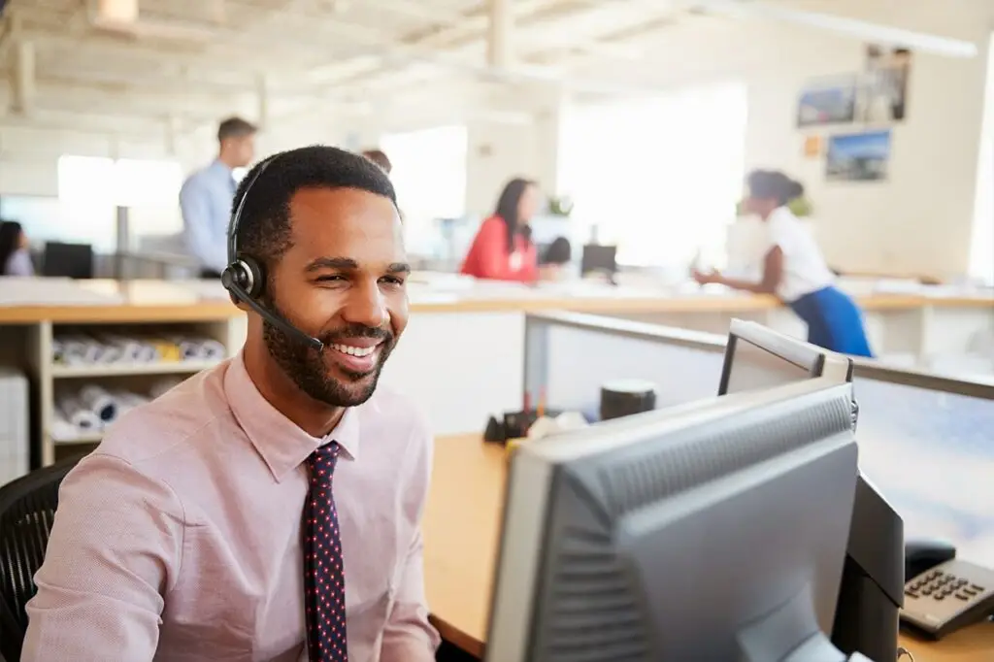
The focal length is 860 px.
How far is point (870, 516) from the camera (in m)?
0.840
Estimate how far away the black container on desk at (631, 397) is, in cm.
183.9
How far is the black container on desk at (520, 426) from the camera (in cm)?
205.9
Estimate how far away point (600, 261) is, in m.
5.746
